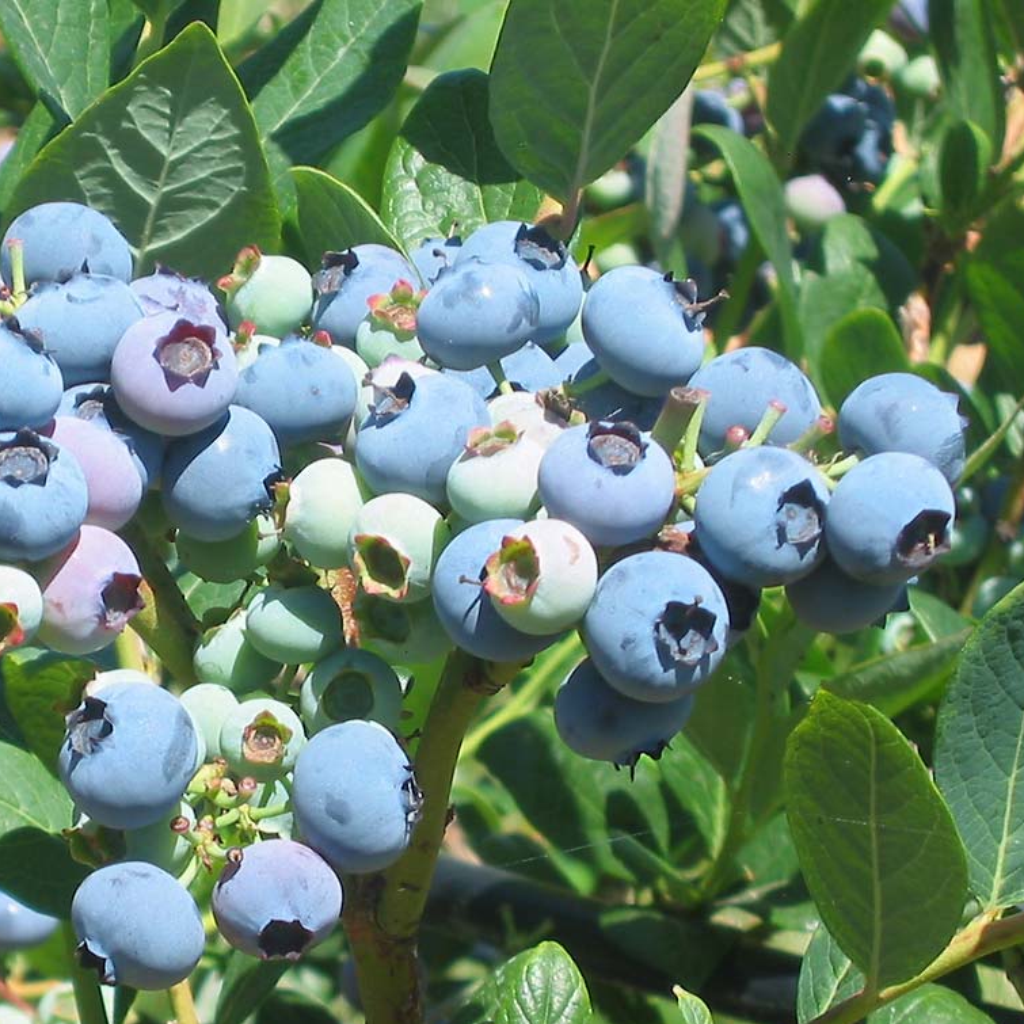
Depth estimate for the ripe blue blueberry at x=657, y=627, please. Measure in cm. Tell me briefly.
Approximately 27.8 cm.
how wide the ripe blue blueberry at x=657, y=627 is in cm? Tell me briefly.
1.4 cm or so.
